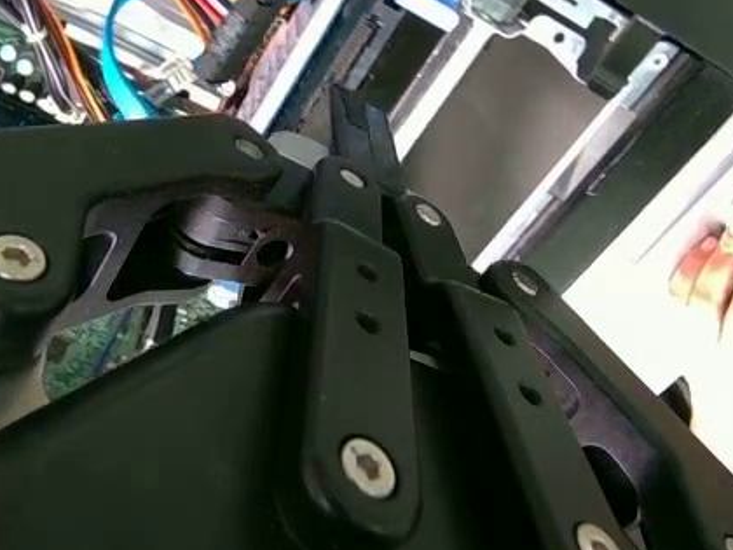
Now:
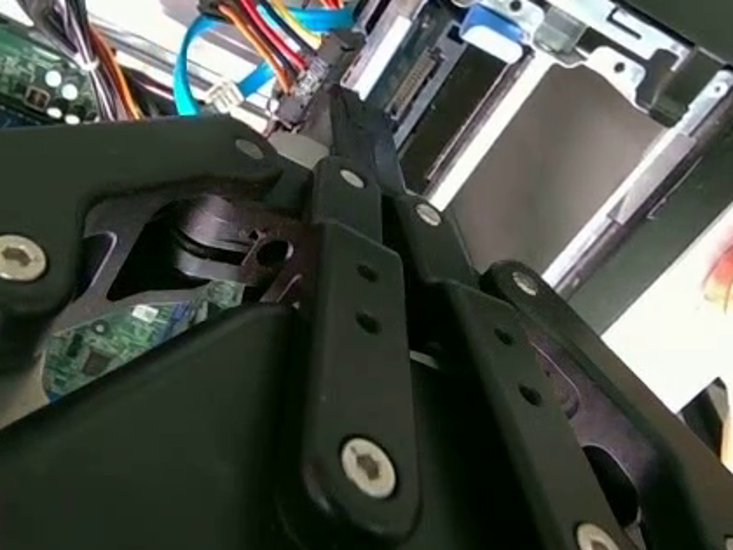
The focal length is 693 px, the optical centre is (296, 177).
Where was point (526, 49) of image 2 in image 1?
[464, 18]
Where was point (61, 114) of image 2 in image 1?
[16, 90]
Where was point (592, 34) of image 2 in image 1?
[532, 2]
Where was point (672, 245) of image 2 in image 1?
[613, 222]
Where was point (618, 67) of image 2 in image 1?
[558, 37]
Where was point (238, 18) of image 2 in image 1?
out of view
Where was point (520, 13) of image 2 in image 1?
out of view
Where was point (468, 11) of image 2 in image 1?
out of view
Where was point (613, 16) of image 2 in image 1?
out of view
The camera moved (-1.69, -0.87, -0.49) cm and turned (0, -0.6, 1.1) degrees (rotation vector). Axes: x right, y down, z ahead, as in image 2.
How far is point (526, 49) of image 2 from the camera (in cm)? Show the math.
Match in image 1: (464, 18)
Lens distortion: small
Corrected for the turn = (464, 18) rotated by (0, 0.6, -1.1) degrees = (469, 14)
Disparity in x = 469 - 526 = -57 px
Pixels from centre = 469 - 296 = 173 px
Depth = (focal length * move right - pixels from centre * move ahead) / disparity = (693 * (-1.69) - 173 * (-0.49)) / (-57) = (-1171.17 - (-84.77)) / (-57) = -1086.4 / (-57) = 19.1 cm
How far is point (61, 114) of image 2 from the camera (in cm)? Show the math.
Match in image 1: (16, 90)
Lens distortion: small
Corrected for the turn = (16, 90) rotated by (0, 0.6, -1.1) degrees = (23, 96)
Disparity in x = 23 - 61 = -38 px
Pixels from centre = 23 - 296 = -273 px
Depth = (focal length * move right - pixels from centre * move ahead) / disparity = (693 * (-1.69) - (-273) * (-0.49)) / (-38) = (-1171.17 - 133.77) / (-38) = -1304.94 / (-38) = 34.3 cm
